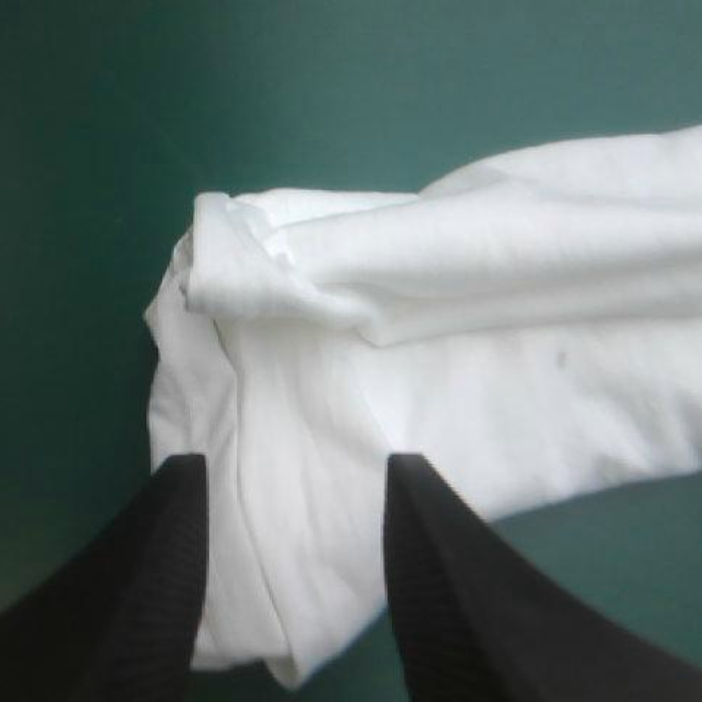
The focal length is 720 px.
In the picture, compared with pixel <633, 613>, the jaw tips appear higher.
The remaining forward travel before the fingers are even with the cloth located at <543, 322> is 12.6 centimeters.
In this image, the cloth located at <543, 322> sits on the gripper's right.
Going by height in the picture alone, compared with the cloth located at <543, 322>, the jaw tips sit lower.
